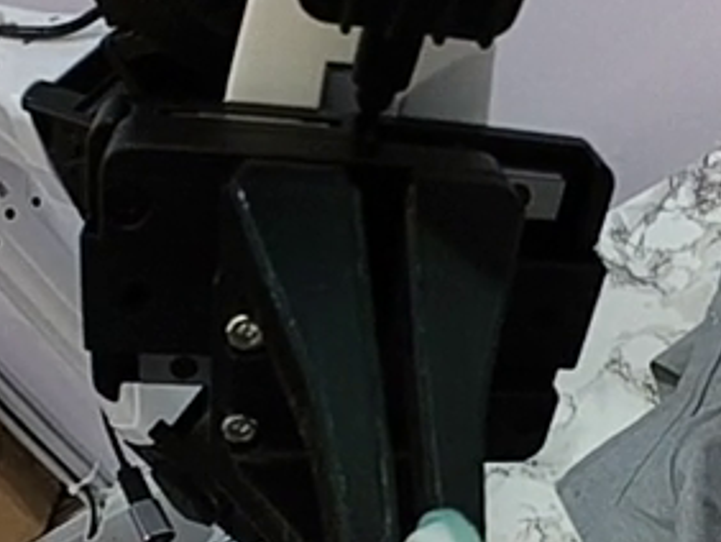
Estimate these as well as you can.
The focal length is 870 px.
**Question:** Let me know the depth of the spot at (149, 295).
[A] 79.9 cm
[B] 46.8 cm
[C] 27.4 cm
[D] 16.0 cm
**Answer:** D

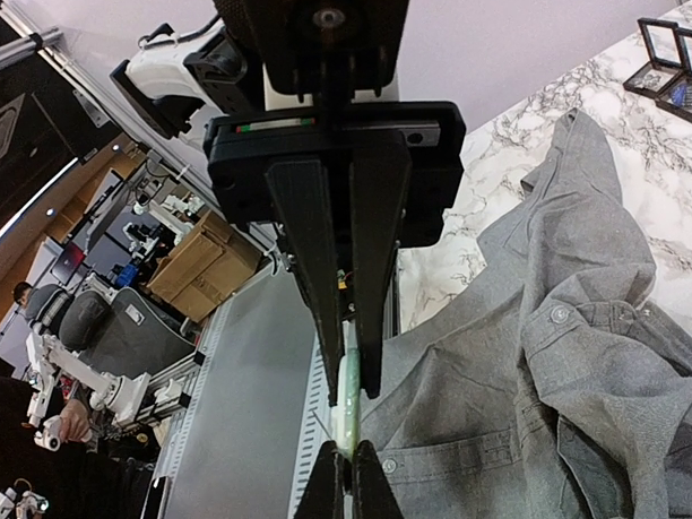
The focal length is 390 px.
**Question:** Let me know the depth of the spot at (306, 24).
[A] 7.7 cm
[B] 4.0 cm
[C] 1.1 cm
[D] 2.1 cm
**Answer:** A

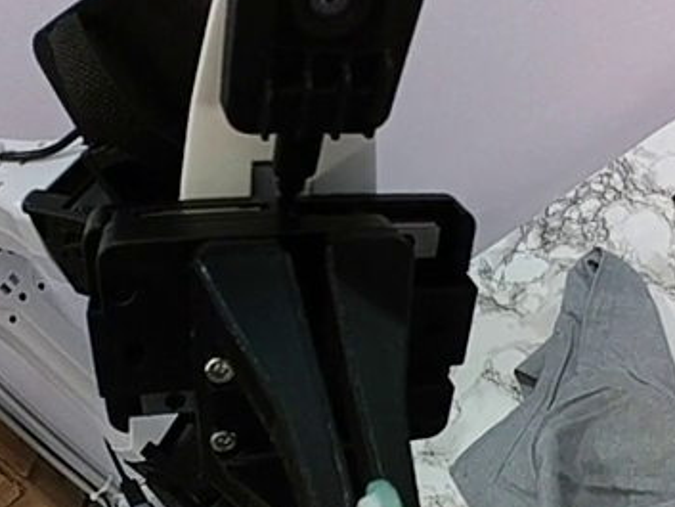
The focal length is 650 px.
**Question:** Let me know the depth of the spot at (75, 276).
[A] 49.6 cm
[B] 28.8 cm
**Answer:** B

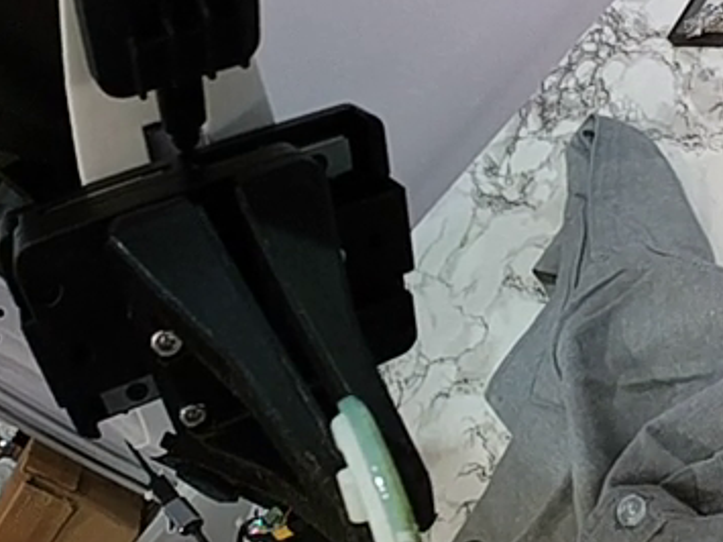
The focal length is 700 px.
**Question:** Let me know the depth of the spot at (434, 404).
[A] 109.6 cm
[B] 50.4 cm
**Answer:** B

